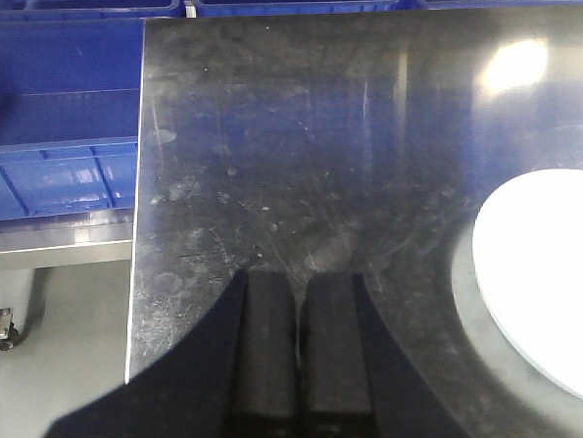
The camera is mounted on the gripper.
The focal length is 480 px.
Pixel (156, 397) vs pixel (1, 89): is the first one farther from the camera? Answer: Nope
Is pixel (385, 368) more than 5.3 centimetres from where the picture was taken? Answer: Yep
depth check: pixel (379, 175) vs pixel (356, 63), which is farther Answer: Pixel (356, 63)
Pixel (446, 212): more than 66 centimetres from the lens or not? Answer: Nope
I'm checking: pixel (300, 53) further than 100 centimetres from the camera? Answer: Nope
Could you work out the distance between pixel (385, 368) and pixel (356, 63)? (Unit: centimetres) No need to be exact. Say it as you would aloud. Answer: Forty-one centimetres
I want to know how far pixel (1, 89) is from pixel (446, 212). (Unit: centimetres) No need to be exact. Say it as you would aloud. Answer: Ninety-three centimetres
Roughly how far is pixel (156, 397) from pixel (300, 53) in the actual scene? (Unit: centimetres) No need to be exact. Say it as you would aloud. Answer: Forty-three centimetres
